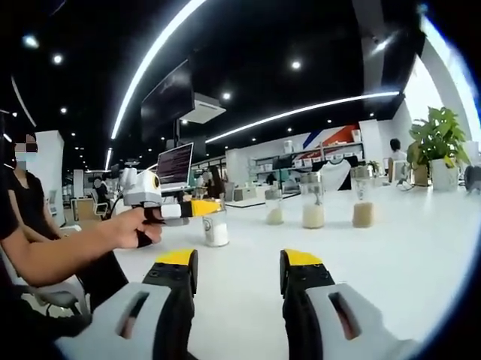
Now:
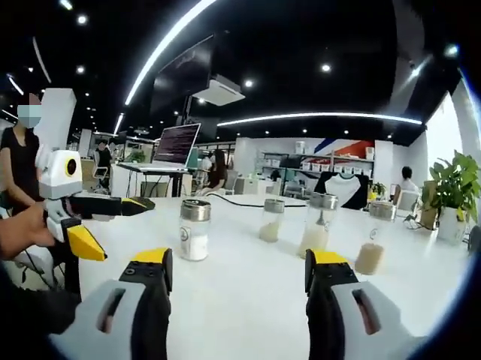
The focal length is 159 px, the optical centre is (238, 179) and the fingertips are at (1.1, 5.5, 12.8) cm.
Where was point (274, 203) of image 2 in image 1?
[273, 191]
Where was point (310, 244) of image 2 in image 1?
[309, 218]
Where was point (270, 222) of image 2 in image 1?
[273, 208]
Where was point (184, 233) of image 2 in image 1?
[207, 224]
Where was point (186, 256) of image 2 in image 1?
[210, 243]
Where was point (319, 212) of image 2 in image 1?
[315, 196]
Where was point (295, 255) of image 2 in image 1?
[300, 228]
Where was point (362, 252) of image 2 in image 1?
[355, 211]
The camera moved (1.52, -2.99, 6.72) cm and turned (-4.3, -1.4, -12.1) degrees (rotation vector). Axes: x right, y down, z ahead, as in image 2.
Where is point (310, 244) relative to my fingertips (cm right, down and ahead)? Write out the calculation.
In image 1: (309, 218)
Lens distortion: too large to triangulate
Depth by eye ≈ 24.0 cm
Right of the camera ≈ 12.5 cm
Down from the camera ≈ 11.3 cm
From the fingertips = (right, down, depth) − fingertips = (12.5, 11.3, 24.0) − (1.1, 5.5, 12.8) = (11.4, 5.8, 11.2) cm
Would the fingertips close on that exact spot? no
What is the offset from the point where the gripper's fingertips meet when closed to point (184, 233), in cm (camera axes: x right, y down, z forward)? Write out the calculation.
In image 1: (207, 224)
Lens distortion: too large to triangulate
Depth by eye ≈ 20.3 cm
Right of the camera ≈ -7.6 cm
Down from the camera ≈ 7.5 cm
From the fingertips = (right, down, depth) − fingertips = (-7.6, 7.5, 20.3) − (1.1, 5.5, 12.8) = (-8.7, 2.0, 7.5) cm
Would the fingertips close on that exact spot? no
